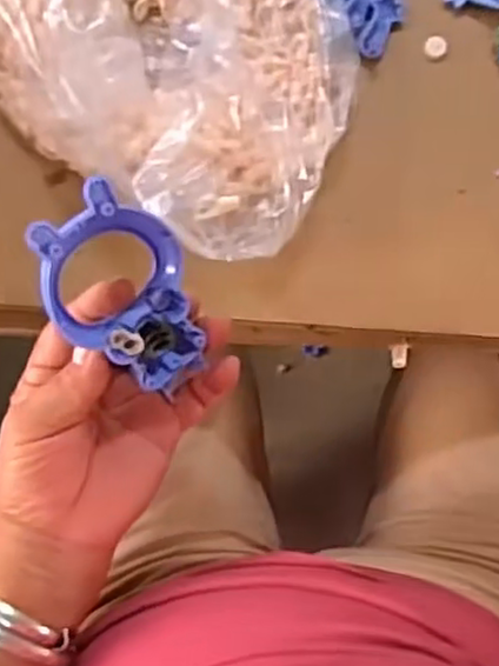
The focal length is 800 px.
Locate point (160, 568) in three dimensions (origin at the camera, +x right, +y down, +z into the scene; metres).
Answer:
(-0.047, 0.125, 0.419)

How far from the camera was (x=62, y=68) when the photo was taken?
0.394 metres

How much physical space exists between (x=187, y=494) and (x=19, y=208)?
0.618 feet

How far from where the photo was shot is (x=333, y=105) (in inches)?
17.54

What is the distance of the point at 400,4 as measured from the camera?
1.547 ft

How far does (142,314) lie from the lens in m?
0.359

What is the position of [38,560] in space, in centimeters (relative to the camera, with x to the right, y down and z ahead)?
(-9.4, 10.1, 35.2)

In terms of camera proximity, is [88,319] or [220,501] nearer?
[88,319]

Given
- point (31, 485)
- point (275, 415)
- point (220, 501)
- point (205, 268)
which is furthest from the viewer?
point (275, 415)

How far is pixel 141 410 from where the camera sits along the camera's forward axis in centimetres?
38.6

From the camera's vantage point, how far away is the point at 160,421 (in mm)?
386

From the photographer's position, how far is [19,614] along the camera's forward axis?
354 mm

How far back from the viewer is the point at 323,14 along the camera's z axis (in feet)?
1.466

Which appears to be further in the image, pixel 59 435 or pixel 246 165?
pixel 246 165

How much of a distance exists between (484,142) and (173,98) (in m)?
0.173

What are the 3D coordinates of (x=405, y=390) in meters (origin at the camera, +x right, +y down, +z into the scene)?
(0.110, 0.040, 0.561)

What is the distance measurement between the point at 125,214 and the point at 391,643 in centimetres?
20.9

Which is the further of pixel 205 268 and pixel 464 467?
pixel 464 467

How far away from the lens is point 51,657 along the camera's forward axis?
0.358 meters

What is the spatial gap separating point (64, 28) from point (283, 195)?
126mm

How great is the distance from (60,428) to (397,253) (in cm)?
20.9

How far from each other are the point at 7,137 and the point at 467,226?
0.259m

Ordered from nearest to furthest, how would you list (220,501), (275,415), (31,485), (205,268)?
1. (31,485)
2. (205,268)
3. (220,501)
4. (275,415)
